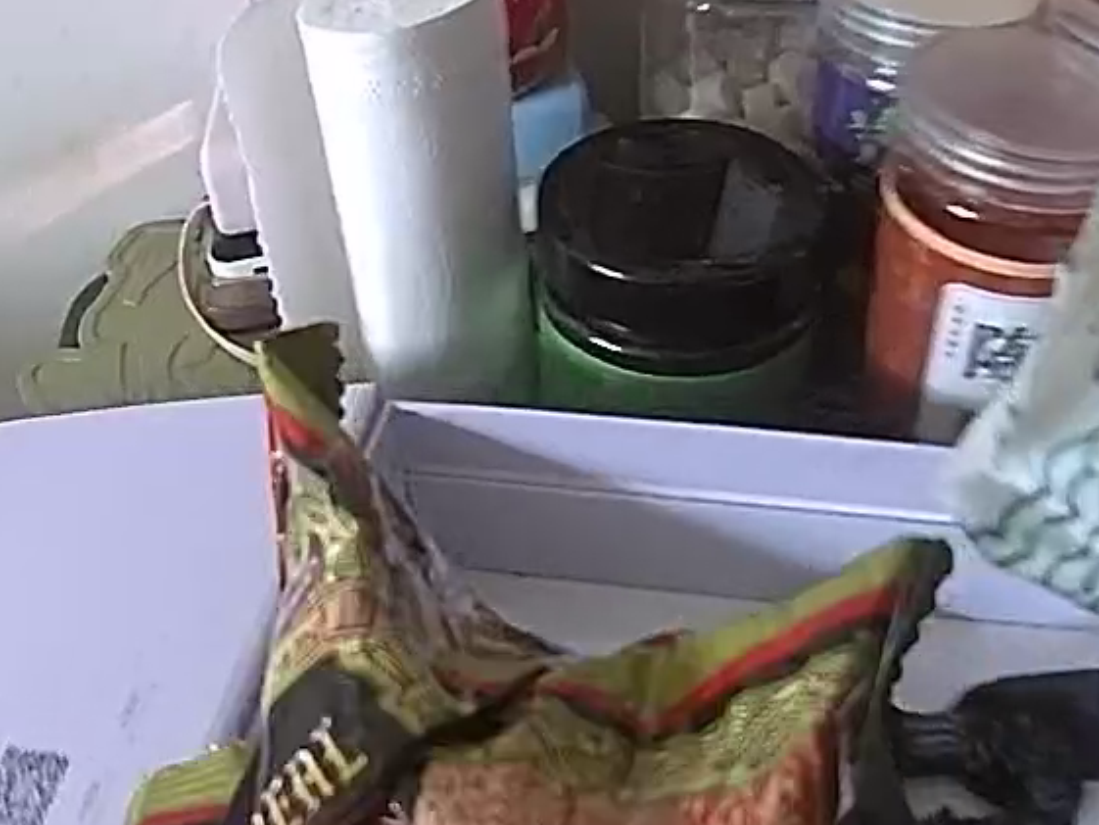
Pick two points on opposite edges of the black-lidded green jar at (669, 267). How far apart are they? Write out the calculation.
True span ~ 7.9 cm
Edges: (534, 259), (820, 278)
Span in the image = sqrt((820 - 534)**2 + (278 - 259)**2) = 287 px
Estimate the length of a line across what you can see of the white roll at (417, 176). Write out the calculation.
True span ~ 5.1 cm
Edges: (329, 184), (511, 168)
Span in the image = sqrt((511 - 329)**2 + (184 - 168)**2) = 183 px
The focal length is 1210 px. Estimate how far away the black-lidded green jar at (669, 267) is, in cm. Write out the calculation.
Depth = focal length * true span / span in the image = 1210 * 7.9 / 287 = 33.3 cm
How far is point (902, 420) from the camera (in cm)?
33.9
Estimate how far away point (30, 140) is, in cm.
45.4
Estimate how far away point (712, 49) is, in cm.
39.8
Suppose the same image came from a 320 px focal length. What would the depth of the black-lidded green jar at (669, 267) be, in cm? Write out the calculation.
Depth = focal length * true span / span in the image = 320 * 7.9 / 287 = 8.8 cm
